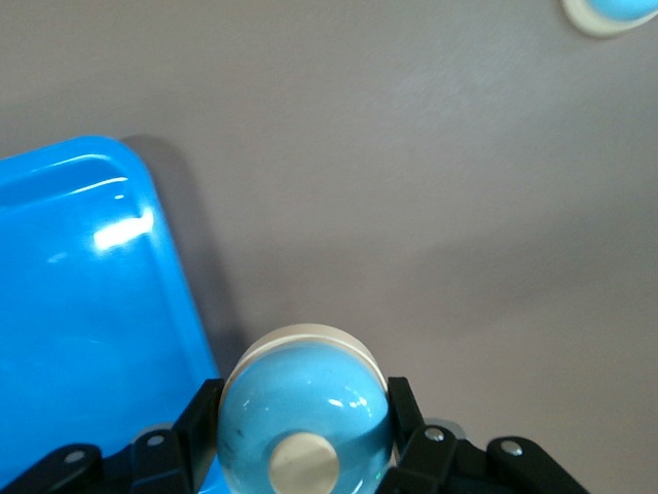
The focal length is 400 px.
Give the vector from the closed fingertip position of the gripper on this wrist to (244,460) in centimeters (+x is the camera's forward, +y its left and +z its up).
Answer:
(-4.2, 1.6, -0.6)

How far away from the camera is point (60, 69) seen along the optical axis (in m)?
0.266

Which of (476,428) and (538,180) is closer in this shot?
(538,180)

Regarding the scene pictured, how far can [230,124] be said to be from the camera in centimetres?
26.9

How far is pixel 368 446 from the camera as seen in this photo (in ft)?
0.407

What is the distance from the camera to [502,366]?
0.290 metres

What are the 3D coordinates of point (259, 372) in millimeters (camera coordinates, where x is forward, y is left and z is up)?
(128, 23, -40)

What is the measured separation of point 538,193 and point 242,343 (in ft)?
0.768

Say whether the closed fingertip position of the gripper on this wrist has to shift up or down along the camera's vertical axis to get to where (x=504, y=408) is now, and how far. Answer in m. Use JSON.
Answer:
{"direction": "down", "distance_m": 0.059}

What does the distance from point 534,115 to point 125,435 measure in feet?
1.234

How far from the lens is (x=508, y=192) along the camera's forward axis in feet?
0.888

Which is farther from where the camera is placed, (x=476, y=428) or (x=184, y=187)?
(x=476, y=428)

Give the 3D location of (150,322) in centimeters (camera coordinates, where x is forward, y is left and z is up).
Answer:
(29.0, 13.2, -5.4)

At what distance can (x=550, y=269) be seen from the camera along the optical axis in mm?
278

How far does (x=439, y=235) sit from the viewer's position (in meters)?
0.276

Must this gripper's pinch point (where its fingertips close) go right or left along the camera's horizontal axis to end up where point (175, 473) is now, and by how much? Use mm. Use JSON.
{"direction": "left", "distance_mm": 25}

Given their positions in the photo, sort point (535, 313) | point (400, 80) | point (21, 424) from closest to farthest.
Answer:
point (400, 80), point (535, 313), point (21, 424)

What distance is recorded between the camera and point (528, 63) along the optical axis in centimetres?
25.8

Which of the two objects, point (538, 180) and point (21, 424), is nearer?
point (538, 180)

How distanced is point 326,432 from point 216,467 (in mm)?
208

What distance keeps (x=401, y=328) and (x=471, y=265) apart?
6.7cm

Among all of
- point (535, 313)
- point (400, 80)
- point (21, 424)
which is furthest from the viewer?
point (21, 424)

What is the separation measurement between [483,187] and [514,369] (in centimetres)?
13.5

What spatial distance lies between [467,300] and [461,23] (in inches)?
7.28

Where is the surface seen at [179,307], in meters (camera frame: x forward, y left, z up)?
(0.256, 0.098, -0.038)

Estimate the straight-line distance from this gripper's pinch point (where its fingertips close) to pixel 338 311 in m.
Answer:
0.125

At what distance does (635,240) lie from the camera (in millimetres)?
273
